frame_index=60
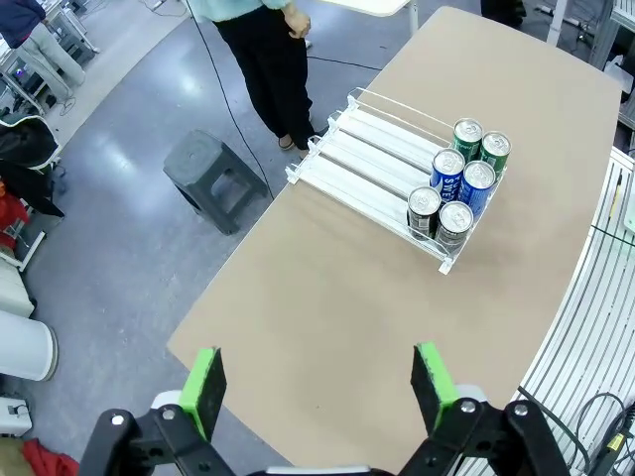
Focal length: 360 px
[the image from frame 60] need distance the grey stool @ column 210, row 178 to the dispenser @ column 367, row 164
From the grey stool @ column 210, row 178 to the dispenser @ column 367, row 164 it is 3.1 feet.
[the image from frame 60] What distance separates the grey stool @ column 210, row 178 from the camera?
The camera is separated from the grey stool @ column 210, row 178 by 4.9 feet.
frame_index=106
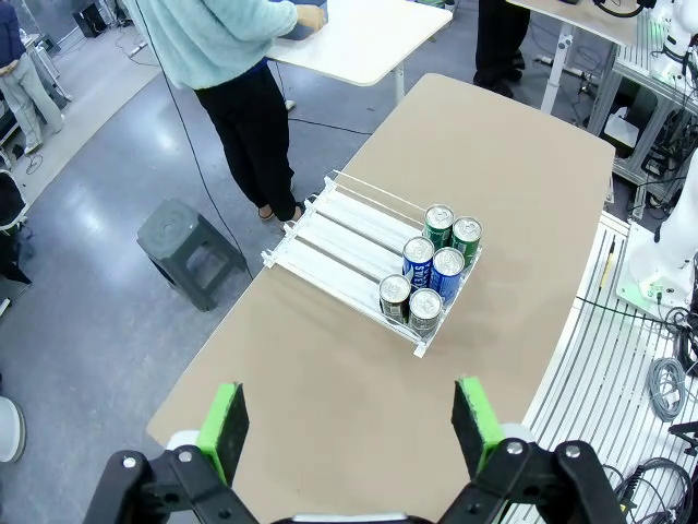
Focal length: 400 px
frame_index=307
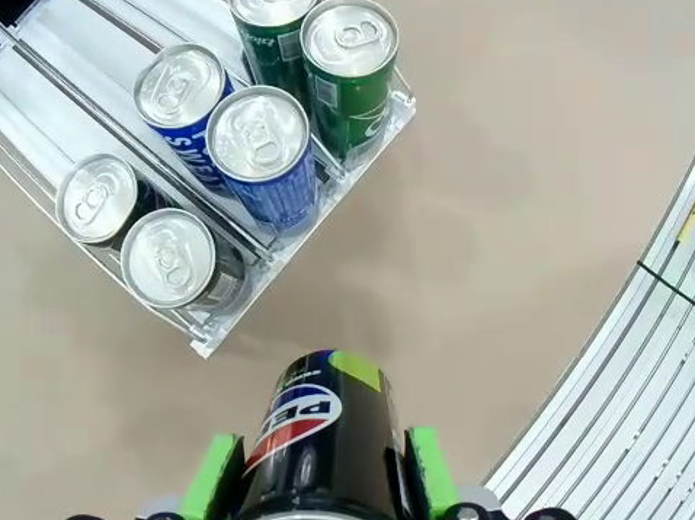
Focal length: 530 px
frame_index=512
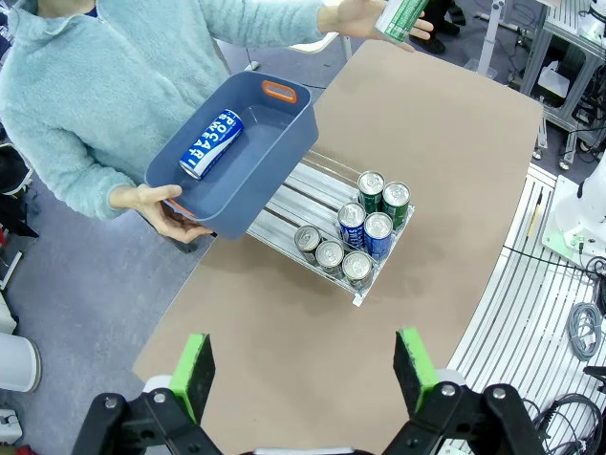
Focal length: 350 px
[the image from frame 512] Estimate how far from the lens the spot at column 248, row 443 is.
Measured from the camera, the spot at column 248, row 443 is 2.0 feet away.
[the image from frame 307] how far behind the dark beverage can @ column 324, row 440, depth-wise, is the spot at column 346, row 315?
Seen from the camera, the spot at column 346, row 315 lies further off than the dark beverage can @ column 324, row 440 by about 0.8 feet.
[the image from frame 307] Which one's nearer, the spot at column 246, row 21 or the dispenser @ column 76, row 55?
For the spot at column 246, row 21 versus the dispenser @ column 76, row 55, closer to the camera is the spot at column 246, row 21.
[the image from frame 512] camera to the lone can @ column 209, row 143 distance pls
The lone can @ column 209, row 143 lies at roughly 2.0 feet from the camera.
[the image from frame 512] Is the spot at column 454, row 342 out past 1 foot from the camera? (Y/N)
Y
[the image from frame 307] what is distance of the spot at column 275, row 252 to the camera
The spot at column 275, row 252 has a depth from the camera of 1.2 feet.
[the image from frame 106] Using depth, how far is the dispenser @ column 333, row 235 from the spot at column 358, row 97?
The distance of the dispenser @ column 333, row 235 from the spot at column 358, row 97 is about 6.0 feet.
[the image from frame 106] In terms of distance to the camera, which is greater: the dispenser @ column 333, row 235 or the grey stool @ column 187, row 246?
Ranking the dispenser @ column 333, row 235 and the grey stool @ column 187, row 246 by depth, the farther comes out as the grey stool.
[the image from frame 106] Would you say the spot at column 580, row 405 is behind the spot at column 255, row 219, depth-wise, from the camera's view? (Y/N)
N
